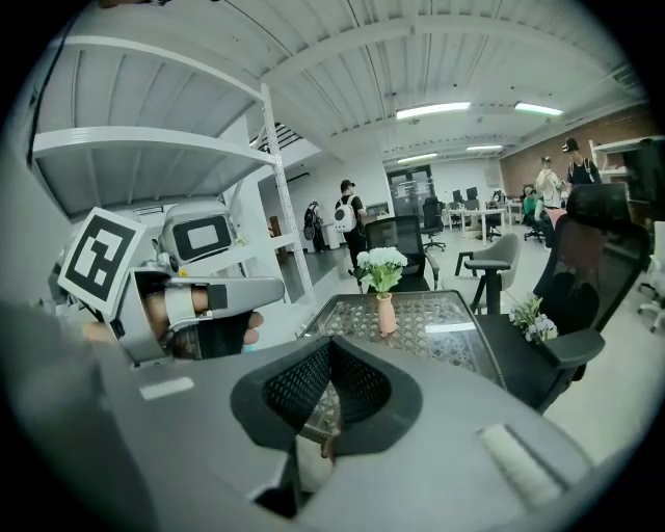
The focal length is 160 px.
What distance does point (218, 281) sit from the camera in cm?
10.3

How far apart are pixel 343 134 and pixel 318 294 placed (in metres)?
3.211

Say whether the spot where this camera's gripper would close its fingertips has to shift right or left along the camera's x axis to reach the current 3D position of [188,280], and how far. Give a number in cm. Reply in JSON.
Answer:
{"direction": "left", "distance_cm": 9.8}

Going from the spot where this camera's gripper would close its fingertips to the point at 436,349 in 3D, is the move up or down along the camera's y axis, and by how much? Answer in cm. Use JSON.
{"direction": "down", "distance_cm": 20.2}

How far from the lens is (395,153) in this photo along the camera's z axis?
396.8 centimetres

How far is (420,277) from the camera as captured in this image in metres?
1.213

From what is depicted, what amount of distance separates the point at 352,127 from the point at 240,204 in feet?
10.002

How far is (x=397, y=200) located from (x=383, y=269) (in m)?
5.183

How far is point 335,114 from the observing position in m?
2.140

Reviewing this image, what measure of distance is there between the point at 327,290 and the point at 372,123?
3297 millimetres

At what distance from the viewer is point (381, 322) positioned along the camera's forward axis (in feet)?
1.581

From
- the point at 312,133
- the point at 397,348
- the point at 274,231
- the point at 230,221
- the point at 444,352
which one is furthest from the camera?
the point at 274,231

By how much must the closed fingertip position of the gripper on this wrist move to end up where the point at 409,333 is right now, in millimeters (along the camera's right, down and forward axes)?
(257, 188, 357)

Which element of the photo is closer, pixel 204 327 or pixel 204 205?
pixel 204 327

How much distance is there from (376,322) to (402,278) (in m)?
0.838

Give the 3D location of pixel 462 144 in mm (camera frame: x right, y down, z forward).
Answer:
(3683, -3306, 3111)

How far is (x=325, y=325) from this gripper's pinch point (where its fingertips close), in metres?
0.554

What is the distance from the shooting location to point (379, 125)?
246.3 centimetres

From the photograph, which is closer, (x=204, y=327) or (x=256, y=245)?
(x=204, y=327)

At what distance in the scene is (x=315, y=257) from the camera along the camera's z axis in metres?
3.844

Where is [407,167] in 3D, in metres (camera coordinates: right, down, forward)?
(2.445, -3.076, 4.502)

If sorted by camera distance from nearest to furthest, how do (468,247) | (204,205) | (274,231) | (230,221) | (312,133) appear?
(204,205) → (230,221) → (312,133) → (468,247) → (274,231)

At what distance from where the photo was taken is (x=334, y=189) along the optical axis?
4.270 meters

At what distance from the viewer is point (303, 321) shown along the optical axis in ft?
2.611

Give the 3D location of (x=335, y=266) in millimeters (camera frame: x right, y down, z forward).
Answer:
(15, 108, 2714)

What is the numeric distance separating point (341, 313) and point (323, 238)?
3.925 meters

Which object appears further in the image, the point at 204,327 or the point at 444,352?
the point at 444,352
